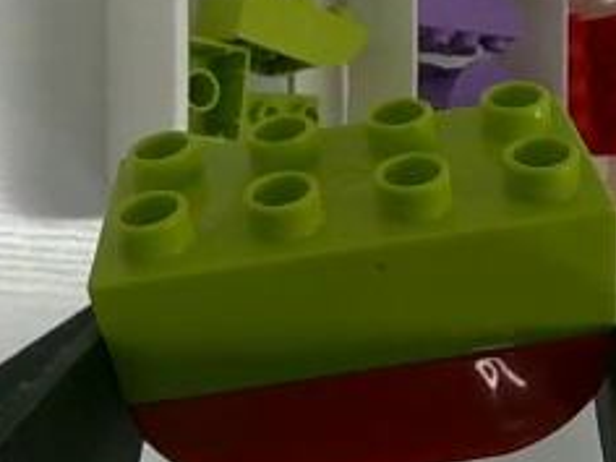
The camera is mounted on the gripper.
The depth of the lime green brick at x=291, y=254 is one hundred twenty-one millimetres.
The longest measurement of the lime green brick at x=291, y=254 is around sixty-three millimetres.
